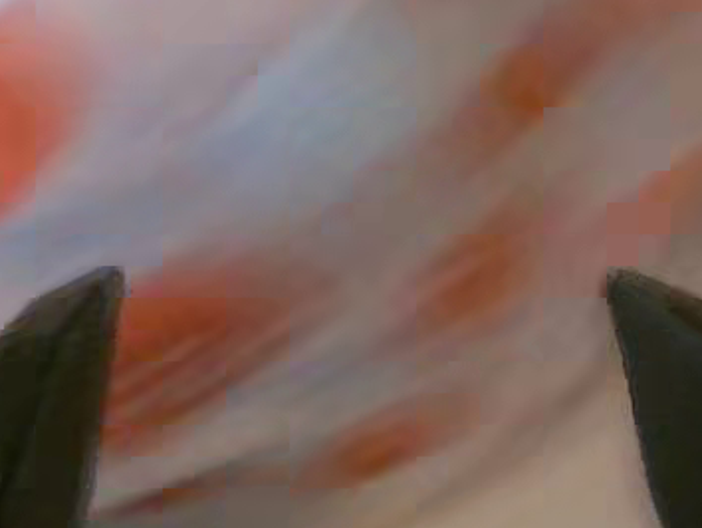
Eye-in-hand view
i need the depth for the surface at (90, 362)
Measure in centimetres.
About 9.0 centimetres from the camera.
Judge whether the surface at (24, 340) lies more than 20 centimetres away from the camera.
no
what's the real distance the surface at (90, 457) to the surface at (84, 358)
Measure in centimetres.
Estimated: 1.6 centimetres.
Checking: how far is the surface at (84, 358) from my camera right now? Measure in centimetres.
It's about 8.9 centimetres away.
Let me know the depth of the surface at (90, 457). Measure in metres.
It's about 0.098 metres away.
